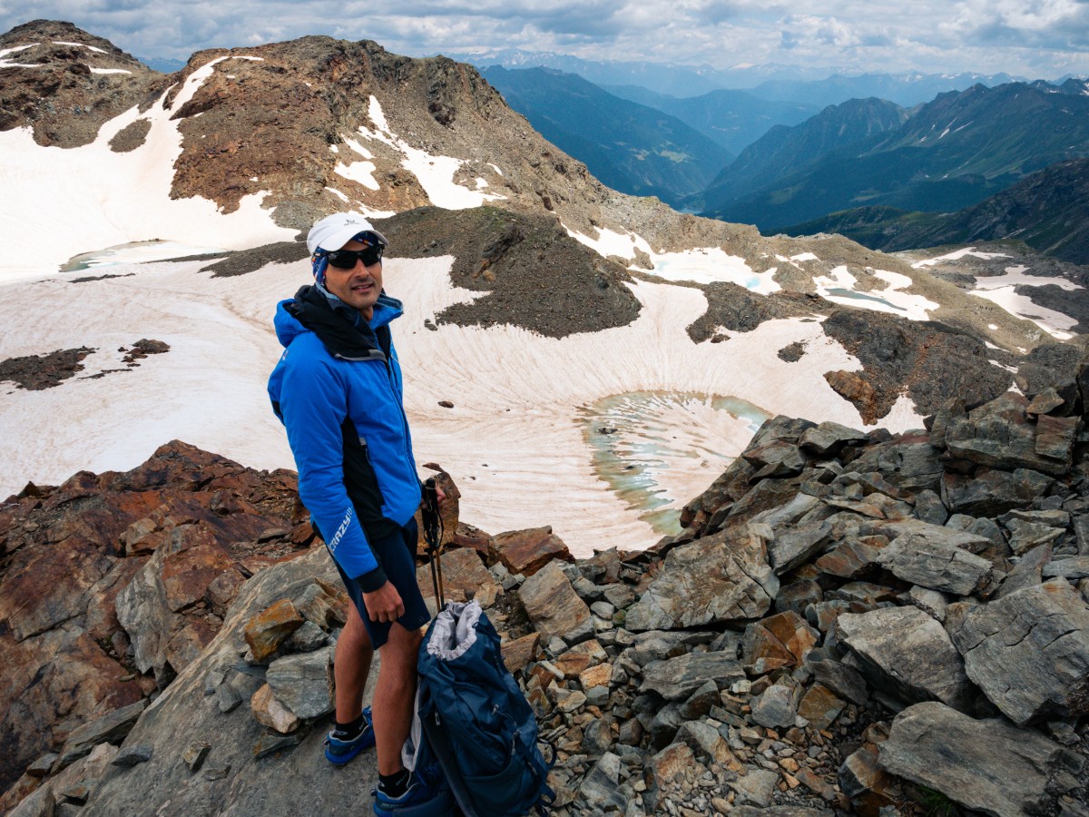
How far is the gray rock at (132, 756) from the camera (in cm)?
548.8
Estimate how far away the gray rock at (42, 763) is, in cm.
659.4
